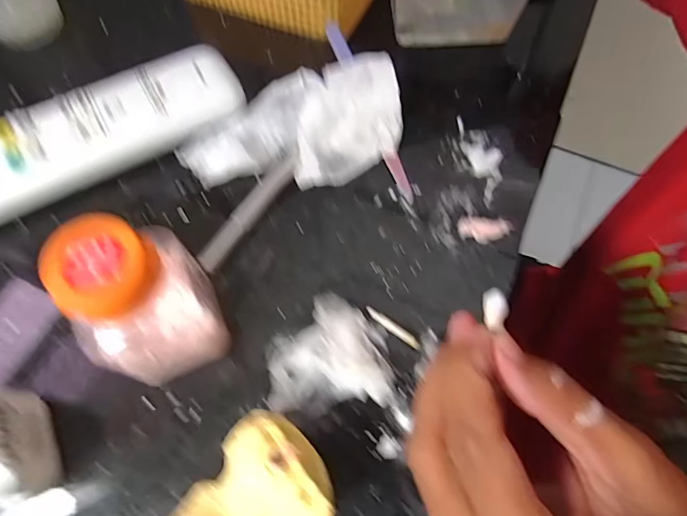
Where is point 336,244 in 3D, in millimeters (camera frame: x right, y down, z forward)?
(-3, -7, 206)

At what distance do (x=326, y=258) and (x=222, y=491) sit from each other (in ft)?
0.350

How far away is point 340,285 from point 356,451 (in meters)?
0.073

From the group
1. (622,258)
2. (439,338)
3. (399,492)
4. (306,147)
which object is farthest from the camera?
(622,258)

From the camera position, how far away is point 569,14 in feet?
1.113

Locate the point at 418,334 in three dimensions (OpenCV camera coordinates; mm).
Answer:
(34, 35, 186)

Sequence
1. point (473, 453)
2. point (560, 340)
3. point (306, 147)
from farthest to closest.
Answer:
1. point (560, 340)
2. point (306, 147)
3. point (473, 453)

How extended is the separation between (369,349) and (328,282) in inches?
1.49

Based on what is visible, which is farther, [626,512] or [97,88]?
[97,88]

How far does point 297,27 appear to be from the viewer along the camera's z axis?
27.9cm

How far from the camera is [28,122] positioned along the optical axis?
20.8 centimetres

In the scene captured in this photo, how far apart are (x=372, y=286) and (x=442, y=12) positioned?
0.794 ft

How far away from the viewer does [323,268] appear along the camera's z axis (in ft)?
0.659

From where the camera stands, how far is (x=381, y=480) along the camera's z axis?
0.163 m

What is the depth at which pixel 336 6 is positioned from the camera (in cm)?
26.1

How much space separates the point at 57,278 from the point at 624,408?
31.6cm

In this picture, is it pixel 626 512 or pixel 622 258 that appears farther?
pixel 622 258

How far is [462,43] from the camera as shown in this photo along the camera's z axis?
30.3cm

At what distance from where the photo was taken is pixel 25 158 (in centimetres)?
20.2

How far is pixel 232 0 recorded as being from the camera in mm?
280

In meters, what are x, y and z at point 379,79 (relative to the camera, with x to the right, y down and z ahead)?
(0.020, -0.100, 0.227)

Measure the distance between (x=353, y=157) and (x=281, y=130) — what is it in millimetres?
46

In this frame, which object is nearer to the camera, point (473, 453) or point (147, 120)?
point (473, 453)
